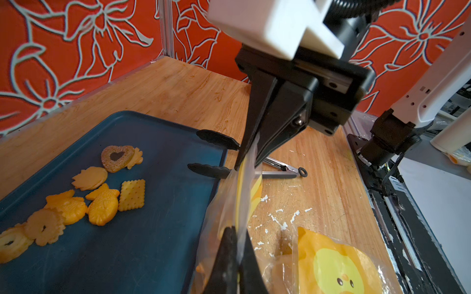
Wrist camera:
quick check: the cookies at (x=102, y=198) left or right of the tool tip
Left.
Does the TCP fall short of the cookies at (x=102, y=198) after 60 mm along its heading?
Yep.
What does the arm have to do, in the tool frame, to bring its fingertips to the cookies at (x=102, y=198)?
197 mm to the left, 88 mm down, 116 mm forward.
